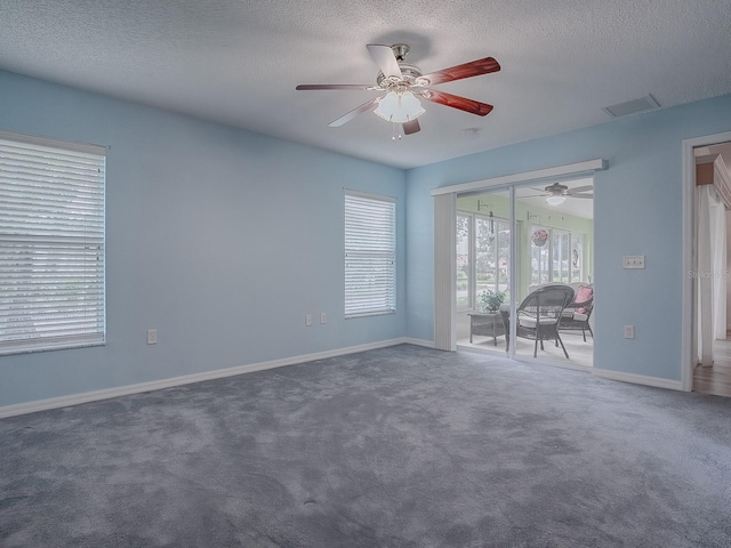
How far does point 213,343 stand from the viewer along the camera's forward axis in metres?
4.07

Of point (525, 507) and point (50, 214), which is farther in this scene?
point (50, 214)

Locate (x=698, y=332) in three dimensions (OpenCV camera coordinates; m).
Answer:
(3.39, 0.60, 4.25)

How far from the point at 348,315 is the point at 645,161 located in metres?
3.51

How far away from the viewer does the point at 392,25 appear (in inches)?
97.1

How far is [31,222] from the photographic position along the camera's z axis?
3129 mm

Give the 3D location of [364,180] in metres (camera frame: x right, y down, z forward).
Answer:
(-0.01, -1.23, 5.50)

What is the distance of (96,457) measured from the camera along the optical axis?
2387 millimetres

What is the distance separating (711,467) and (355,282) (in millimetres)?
3852

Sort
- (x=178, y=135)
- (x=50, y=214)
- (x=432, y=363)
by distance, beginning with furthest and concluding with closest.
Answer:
1. (x=432, y=363)
2. (x=178, y=135)
3. (x=50, y=214)

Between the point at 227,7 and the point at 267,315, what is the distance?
2916mm

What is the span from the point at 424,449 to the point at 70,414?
2570mm

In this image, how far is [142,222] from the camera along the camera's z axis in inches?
143

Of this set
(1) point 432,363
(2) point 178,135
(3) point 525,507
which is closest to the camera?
(3) point 525,507

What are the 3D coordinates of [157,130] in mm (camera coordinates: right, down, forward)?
(-1858, -1278, 3723)

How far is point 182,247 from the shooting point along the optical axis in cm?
387

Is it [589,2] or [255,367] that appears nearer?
[589,2]

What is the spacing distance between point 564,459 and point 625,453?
39cm

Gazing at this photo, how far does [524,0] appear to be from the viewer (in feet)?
7.42

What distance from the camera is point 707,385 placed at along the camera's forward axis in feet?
12.4

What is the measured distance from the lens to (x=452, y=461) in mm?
2324

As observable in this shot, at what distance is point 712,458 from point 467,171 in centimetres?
378

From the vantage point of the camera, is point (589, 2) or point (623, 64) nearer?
point (589, 2)
